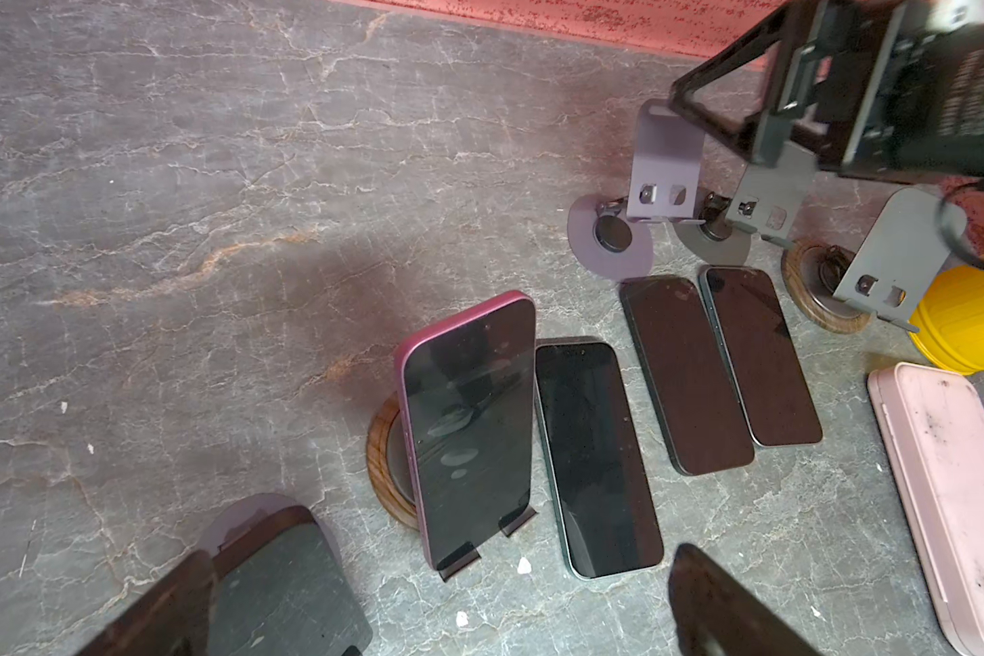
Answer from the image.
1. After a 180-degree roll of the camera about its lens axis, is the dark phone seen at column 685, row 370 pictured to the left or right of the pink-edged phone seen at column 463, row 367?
left
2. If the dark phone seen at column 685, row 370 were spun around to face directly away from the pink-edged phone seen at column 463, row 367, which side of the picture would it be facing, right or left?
right
